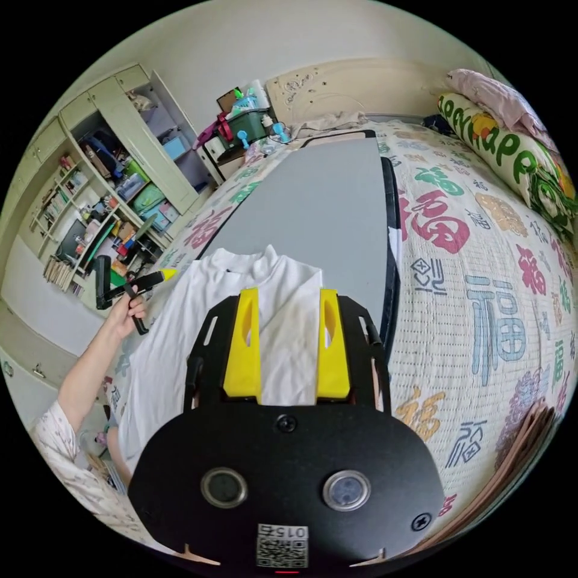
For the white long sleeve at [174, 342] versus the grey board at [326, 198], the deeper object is the grey board.
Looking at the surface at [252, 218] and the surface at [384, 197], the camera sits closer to the surface at [384, 197].
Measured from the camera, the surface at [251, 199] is 58cm away.
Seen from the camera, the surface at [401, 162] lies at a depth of 42cm.
